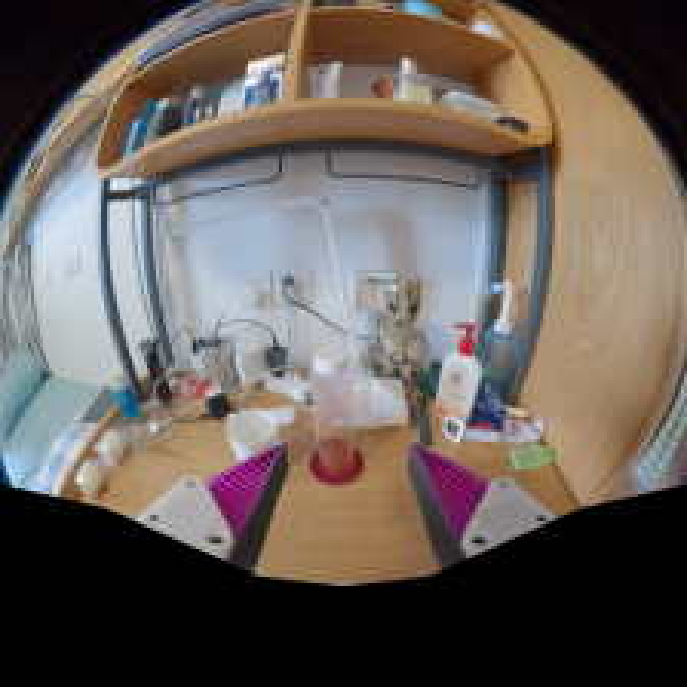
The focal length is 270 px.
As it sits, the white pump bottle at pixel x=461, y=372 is 6 in tall.
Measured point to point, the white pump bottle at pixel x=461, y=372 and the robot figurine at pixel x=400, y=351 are 5 in apart.
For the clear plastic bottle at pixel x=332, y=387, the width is 2 in.
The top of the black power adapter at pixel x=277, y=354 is 4 in above the table.
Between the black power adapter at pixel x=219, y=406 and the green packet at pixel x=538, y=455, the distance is 23 in.
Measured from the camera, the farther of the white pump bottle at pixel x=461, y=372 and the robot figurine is the robot figurine.
